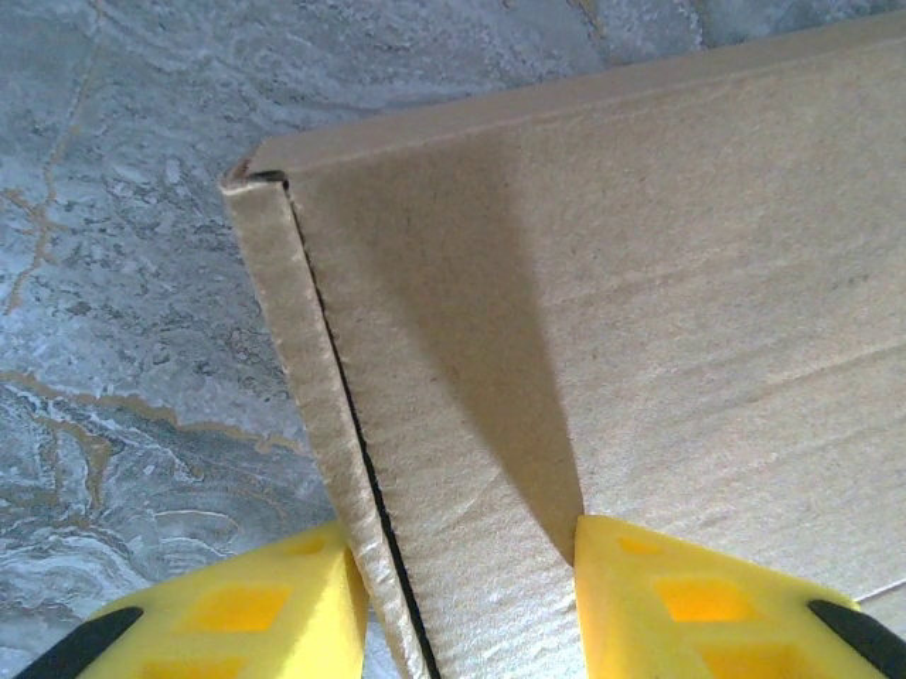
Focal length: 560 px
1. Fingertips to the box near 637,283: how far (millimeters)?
52 millimetres
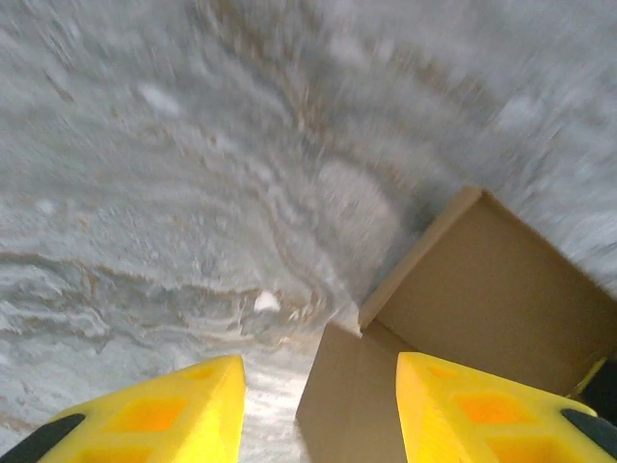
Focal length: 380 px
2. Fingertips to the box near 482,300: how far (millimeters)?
285 millimetres
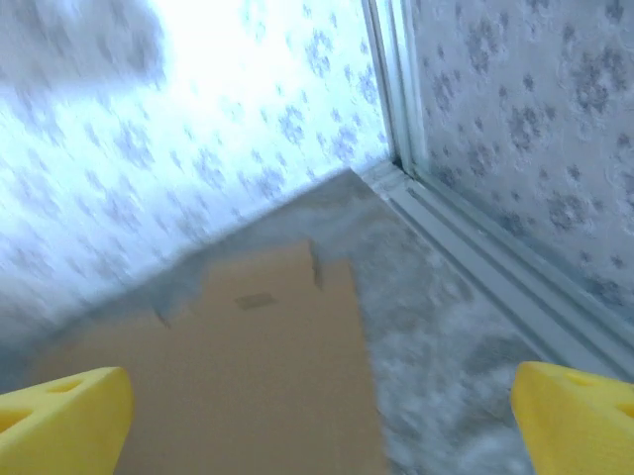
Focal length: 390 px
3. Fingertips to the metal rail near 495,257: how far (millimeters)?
370 millimetres
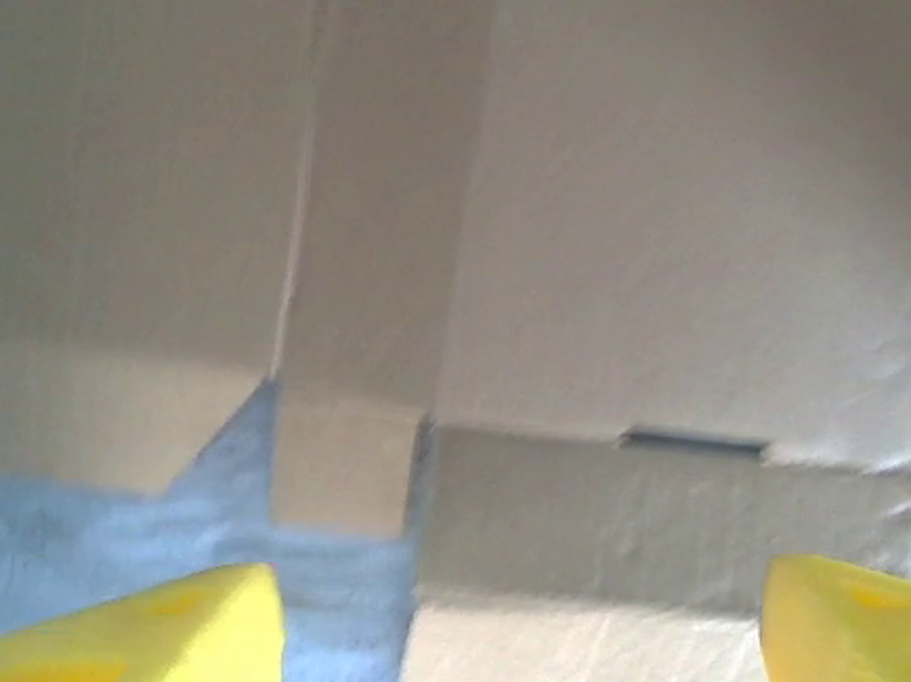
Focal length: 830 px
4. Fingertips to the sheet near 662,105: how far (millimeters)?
152 millimetres
